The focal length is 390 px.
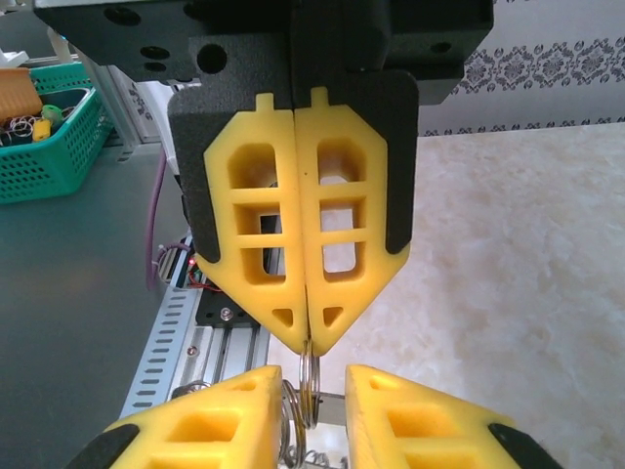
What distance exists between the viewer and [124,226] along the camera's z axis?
53.7cm

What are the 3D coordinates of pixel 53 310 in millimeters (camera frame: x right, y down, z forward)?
(-301, 83, 441)

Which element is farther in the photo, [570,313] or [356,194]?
[570,313]

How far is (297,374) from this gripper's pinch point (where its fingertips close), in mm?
280

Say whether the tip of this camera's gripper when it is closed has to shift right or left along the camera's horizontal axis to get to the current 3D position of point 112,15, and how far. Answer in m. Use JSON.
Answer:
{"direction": "left", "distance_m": 0.042}

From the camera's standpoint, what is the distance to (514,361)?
34.5 cm

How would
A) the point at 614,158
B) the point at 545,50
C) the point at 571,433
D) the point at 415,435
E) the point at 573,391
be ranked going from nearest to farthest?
the point at 415,435 < the point at 571,433 < the point at 573,391 < the point at 614,158 < the point at 545,50

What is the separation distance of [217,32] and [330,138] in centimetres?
3.4

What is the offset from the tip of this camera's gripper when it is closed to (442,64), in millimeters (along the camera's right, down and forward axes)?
(38, -87, 20)

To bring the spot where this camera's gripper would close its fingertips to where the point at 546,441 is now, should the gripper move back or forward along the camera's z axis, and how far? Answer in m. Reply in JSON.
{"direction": "forward", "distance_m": 0.203}

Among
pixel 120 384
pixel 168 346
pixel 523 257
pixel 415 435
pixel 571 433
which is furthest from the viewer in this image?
pixel 523 257

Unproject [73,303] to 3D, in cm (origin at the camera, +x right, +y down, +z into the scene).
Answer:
(-28.0, 7.6, 44.6)

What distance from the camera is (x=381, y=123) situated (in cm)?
8.0

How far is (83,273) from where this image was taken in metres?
0.479

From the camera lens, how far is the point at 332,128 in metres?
0.081

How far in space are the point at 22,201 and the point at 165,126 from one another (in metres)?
0.423

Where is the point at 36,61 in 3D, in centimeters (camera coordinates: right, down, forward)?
(-77.8, -50.0, 107.1)

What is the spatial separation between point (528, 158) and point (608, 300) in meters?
0.252

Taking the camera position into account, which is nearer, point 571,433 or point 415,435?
point 415,435

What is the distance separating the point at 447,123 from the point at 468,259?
0.343m

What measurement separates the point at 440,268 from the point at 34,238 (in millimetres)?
548

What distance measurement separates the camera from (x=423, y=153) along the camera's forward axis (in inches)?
23.26

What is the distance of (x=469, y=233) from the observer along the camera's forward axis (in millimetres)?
463

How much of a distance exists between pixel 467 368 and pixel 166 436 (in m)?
0.336

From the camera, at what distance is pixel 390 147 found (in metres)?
0.082

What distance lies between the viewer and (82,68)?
731mm

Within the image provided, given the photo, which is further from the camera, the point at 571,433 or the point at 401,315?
the point at 401,315
